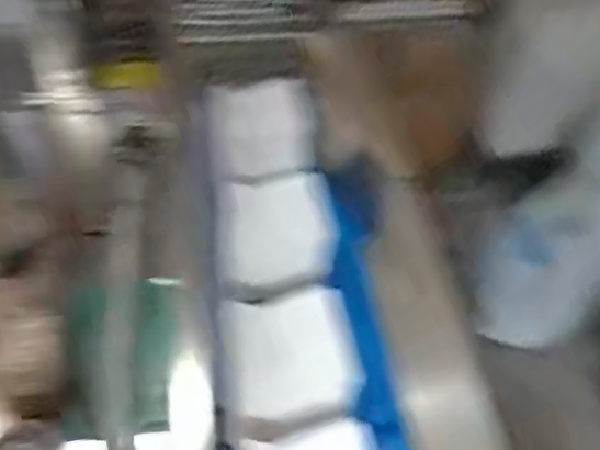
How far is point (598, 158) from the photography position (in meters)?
1.29

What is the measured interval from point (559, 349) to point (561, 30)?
27.34 inches

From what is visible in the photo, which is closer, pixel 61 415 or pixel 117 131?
pixel 61 415

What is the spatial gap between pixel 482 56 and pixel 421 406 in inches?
29.44

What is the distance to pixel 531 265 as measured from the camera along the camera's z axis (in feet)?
4.52

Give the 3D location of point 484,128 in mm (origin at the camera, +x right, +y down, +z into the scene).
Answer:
(410, -213, 1539)

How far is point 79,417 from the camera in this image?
2.512ft

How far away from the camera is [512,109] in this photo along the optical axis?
162.0cm

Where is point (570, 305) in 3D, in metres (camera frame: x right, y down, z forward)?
(0.545, 0.162, 1.395)

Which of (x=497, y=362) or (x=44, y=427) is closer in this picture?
(x=44, y=427)

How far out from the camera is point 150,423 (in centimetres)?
77.8

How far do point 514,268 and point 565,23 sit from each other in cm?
55.9

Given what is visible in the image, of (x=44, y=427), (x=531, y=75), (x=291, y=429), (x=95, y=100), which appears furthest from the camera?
(x=531, y=75)

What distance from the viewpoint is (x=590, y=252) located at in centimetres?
135.8

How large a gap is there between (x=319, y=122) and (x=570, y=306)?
0.66 metres

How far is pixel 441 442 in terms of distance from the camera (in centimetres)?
144.8

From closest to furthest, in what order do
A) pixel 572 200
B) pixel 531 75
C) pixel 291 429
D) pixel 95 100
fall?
pixel 291 429 < pixel 95 100 < pixel 572 200 < pixel 531 75

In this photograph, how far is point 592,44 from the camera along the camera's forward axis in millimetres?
1515

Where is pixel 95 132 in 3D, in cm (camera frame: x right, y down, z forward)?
(-37.1, -16.8, 125.1)

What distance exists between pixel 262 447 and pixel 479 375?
91.1cm

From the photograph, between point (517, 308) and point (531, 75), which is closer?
point (517, 308)

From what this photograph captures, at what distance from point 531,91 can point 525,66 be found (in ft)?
0.37

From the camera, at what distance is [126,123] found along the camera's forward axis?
116.4 centimetres
